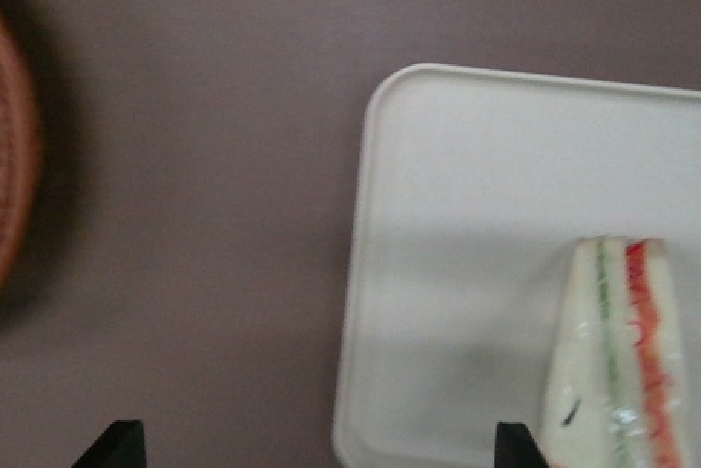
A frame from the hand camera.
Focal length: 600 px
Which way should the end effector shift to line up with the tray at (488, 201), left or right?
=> right
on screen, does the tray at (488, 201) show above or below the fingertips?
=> Above
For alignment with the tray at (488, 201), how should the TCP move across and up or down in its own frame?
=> 8.3 cm to the right, 4.3 cm up
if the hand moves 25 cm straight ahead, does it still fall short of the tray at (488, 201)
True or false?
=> False
